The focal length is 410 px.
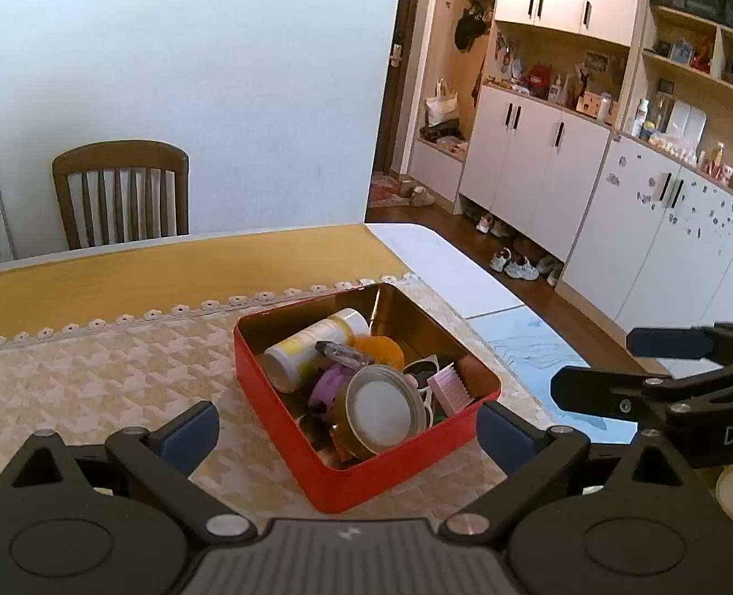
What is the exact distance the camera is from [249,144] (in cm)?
118.4

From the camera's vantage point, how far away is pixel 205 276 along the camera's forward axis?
0.511 metres

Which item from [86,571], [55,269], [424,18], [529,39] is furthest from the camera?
[424,18]

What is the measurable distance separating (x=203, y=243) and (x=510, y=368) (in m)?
0.461

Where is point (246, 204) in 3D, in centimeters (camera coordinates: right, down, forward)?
(-39.7, -31.1, 129.7)

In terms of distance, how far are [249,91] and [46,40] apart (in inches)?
25.83

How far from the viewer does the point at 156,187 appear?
3.374 ft

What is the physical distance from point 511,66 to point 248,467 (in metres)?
2.819

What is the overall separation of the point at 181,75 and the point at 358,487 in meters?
1.156

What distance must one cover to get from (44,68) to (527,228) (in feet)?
7.931

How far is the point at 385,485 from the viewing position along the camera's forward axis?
297 mm

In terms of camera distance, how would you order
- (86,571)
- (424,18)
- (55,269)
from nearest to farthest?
(86,571) < (55,269) < (424,18)

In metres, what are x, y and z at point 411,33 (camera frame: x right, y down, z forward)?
(0.371, -2.041, 2.684)

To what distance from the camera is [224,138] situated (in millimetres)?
1134

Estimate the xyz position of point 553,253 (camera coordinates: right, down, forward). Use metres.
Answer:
(1.059, -0.253, 2.149)

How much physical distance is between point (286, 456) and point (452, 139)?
299.9cm

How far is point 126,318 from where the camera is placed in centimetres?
42.0

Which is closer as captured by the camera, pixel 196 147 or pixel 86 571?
pixel 86 571

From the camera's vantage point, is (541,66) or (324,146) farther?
(541,66)

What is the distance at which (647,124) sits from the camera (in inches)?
62.43

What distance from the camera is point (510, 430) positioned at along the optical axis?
11.0 cm

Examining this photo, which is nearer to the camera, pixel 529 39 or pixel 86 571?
pixel 86 571

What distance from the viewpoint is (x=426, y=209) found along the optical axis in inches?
112.84
